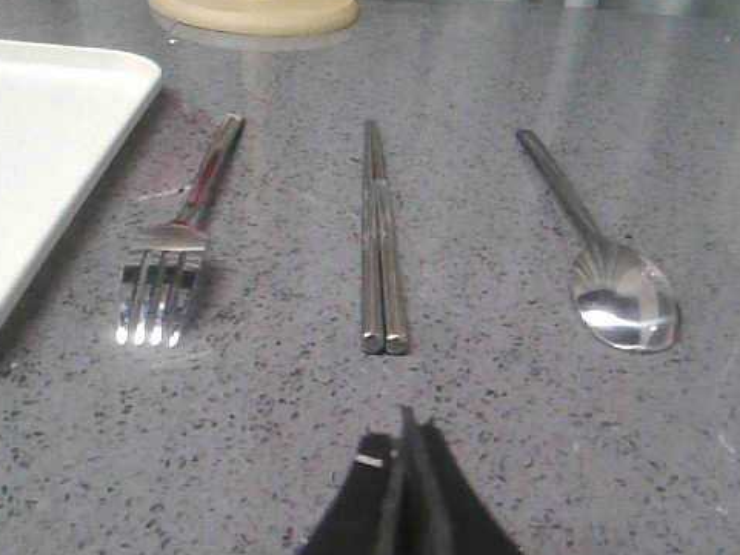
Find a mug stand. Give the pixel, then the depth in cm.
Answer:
(254, 0), 53.2 cm

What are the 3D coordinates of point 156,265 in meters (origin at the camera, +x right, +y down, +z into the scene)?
(-0.070, -0.004, 0.250)

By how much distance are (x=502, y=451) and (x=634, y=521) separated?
3.6 centimetres

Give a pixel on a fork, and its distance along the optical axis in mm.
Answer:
[182, 239], 253 mm

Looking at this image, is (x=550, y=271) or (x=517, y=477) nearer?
(x=517, y=477)

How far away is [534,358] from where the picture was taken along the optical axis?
235 mm

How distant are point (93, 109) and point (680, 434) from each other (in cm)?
29.7

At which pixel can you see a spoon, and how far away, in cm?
(603, 260), 28.8 cm

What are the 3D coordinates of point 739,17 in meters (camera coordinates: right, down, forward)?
(0.326, -0.230, 0.668)

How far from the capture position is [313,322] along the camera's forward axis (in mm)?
243

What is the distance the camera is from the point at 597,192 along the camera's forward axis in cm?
34.2

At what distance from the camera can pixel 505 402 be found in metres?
0.217

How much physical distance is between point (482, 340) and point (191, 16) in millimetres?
361

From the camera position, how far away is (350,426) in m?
0.204

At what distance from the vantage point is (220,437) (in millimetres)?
197

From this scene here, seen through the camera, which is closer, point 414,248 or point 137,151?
point 414,248

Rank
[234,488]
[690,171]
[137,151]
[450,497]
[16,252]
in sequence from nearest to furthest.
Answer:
[450,497] → [234,488] → [16,252] → [137,151] → [690,171]

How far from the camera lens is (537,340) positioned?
0.243 meters

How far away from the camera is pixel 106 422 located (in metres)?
0.199

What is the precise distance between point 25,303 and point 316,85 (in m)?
0.238
